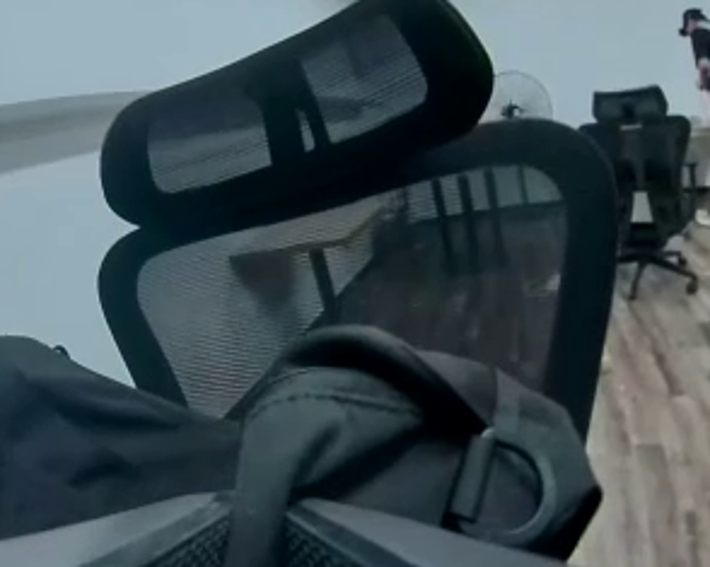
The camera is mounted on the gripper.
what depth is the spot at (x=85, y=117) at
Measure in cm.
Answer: 97.2cm.
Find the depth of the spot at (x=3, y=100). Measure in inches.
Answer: 24.9in.
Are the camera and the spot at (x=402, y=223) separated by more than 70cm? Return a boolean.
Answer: False
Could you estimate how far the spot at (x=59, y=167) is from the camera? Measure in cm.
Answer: 87.9cm.
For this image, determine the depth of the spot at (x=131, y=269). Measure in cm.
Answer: 35.6cm.
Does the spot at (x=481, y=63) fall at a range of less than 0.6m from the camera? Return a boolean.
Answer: True
